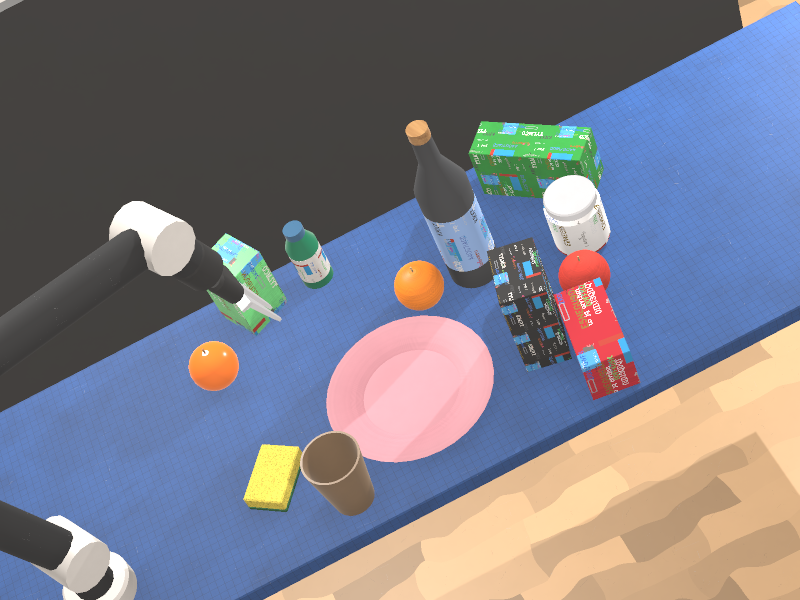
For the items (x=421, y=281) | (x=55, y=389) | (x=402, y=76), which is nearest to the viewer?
(x=421, y=281)

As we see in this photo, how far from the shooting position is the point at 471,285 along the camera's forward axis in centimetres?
240.8

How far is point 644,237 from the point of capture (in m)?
2.38

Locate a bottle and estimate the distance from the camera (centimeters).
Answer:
[307, 255], 244.2 centimeters

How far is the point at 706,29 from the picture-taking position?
2.90 m

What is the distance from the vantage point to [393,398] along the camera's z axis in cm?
233.3

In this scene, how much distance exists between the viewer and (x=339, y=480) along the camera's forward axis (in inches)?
84.89

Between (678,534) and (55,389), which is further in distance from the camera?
(678,534)

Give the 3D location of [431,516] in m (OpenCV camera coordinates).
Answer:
(0.057, 0.392, 3.064)

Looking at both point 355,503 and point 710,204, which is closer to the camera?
point 355,503

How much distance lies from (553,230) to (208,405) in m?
0.55

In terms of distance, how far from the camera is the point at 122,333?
113.68 inches

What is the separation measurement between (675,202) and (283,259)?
78.4 cm

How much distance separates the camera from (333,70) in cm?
266.2

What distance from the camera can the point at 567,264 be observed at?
7.570 feet

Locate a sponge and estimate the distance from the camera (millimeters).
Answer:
(274, 478), 2283 millimeters

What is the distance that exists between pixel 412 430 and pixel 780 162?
0.65m

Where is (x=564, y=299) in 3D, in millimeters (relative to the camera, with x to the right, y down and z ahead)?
(220, -1, 2257)

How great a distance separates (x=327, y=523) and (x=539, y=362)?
14.06 inches
